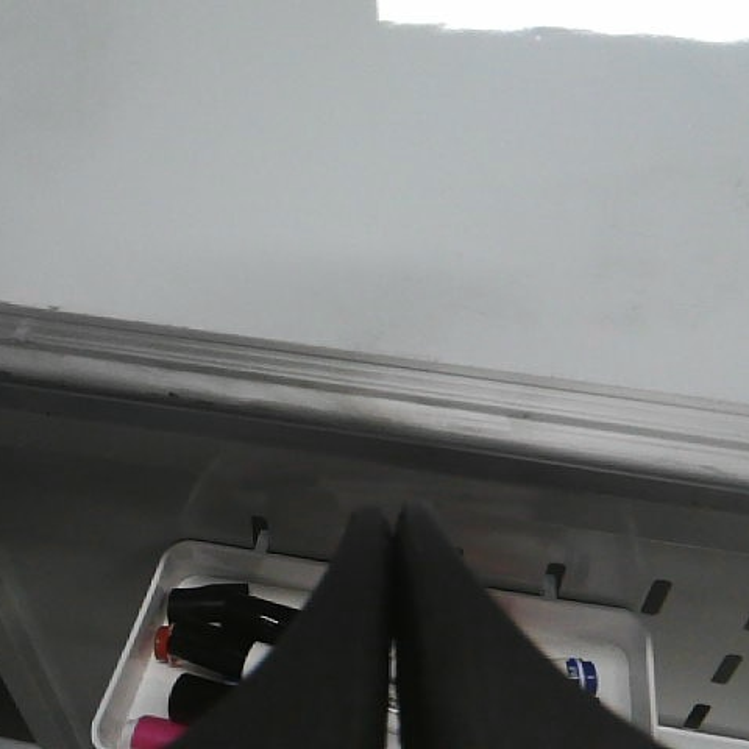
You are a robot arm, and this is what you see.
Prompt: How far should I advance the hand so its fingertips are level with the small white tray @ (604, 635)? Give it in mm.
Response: 154 millimetres ahead.

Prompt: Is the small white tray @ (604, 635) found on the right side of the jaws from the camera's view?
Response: yes

